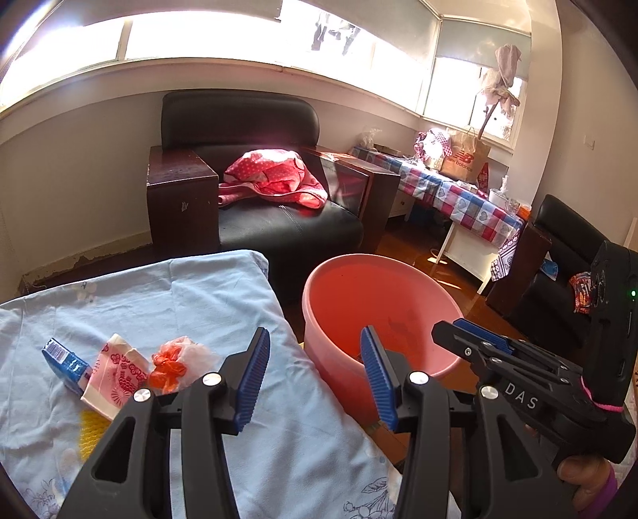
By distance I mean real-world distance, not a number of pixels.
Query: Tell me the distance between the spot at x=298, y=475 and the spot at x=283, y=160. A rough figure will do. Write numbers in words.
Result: nine hundred fifty-two millimetres
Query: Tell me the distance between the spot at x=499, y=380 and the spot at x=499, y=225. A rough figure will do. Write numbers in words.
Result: one thousand three hundred seventy-three millimetres
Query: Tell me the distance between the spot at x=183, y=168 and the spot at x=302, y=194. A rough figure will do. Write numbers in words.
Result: four hundred fifty-nine millimetres
